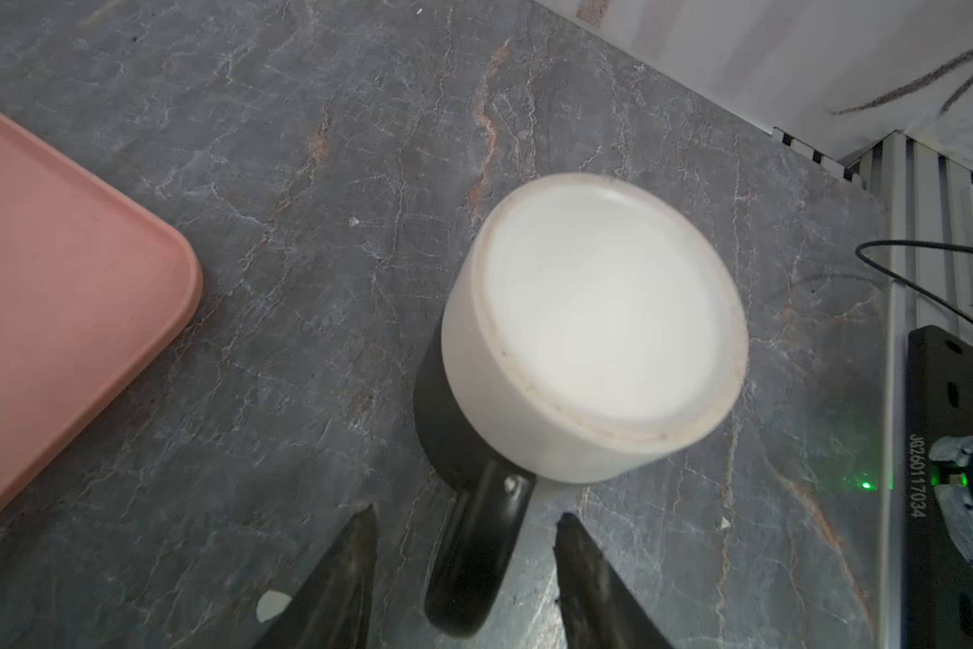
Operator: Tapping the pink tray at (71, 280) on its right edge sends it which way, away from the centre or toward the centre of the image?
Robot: Away from the centre
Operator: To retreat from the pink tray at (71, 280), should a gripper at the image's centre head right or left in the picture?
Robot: Right
